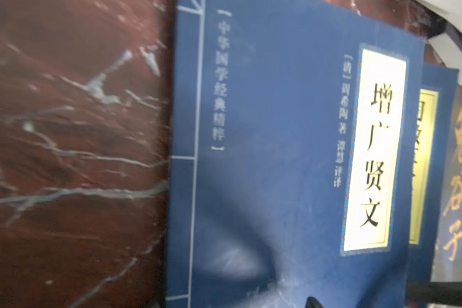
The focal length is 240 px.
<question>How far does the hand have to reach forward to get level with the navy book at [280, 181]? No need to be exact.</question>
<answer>That'd be 3 centimetres.</answer>
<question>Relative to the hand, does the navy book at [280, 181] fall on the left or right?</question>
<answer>Confirmed: right.</answer>
